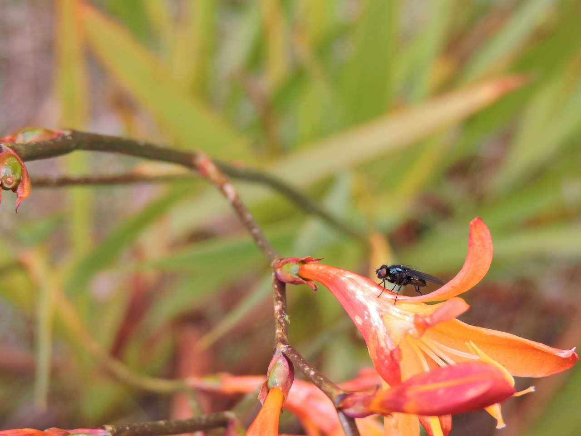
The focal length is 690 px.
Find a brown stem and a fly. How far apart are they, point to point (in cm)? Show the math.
Brown stem: at (167, 156), depth ≈ 8.7 cm
Fly: at (404, 278), depth ≈ 7.6 cm
Offset across the image ≈ 3.2 cm
Depth offset = 8.7 - 7.6 = 1.1 cm
Distance = sqrt(offset across the image^2 + depth offset^2) = sqrt(3.2^2 + 1.1^2) = 3.4 cm
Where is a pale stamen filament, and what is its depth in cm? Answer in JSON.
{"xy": [449, 349], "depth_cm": 6.9}
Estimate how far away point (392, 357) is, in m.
0.06
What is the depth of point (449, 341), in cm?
6.9
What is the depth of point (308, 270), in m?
0.07
